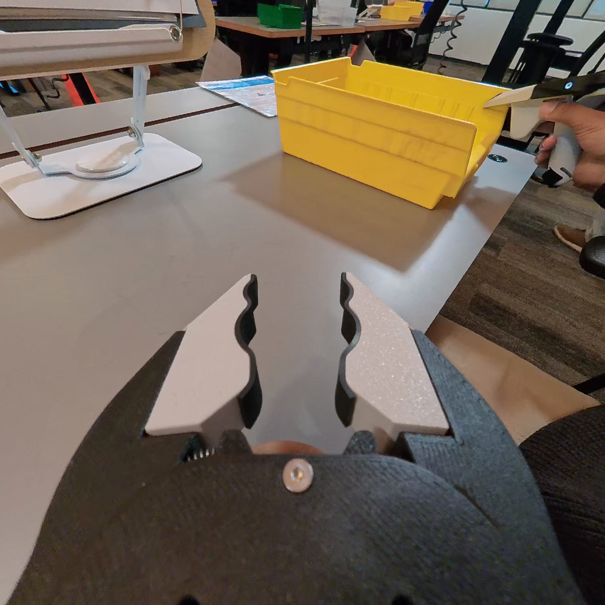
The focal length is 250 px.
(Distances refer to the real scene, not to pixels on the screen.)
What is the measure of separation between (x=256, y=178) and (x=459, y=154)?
25.9cm

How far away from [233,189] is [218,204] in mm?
42

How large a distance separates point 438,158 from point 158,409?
363 millimetres

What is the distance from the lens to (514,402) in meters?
0.264

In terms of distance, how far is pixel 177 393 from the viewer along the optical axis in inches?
2.78

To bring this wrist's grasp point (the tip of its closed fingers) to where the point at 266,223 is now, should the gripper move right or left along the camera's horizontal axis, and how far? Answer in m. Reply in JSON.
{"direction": "left", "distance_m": 0.043}

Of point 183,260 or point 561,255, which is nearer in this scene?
point 183,260

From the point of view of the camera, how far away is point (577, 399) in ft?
0.884

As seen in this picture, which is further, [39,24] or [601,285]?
[601,285]

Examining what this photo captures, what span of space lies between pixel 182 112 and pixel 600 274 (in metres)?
0.717

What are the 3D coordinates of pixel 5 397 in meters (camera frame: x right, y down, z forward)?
(-0.196, 0.063, 0.168)

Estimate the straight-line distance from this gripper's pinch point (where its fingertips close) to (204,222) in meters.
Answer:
0.203

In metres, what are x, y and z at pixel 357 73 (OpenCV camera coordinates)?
(0.099, -0.413, 0.459)

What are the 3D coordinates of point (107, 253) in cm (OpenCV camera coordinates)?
(-19.8, -5.0, 25.7)

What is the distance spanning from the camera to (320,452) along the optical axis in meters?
0.159

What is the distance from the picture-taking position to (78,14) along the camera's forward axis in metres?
0.220

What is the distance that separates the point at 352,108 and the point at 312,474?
389mm

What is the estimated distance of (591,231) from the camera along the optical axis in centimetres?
151.1

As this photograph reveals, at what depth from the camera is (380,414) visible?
0.065 m

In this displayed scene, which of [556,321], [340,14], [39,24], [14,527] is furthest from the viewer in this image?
[340,14]

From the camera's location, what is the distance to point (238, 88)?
654mm

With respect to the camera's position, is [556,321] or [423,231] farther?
[556,321]

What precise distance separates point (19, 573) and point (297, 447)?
14.2 centimetres

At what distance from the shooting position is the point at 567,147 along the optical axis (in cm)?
33.6

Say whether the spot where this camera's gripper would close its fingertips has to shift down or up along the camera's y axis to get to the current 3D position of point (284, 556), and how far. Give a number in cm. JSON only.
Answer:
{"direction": "down", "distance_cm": 5.5}

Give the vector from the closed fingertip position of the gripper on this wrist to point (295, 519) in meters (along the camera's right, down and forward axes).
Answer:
(-0.001, 0.052, -0.108)

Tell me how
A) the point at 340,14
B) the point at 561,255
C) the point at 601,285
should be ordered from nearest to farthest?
1. the point at 601,285
2. the point at 561,255
3. the point at 340,14
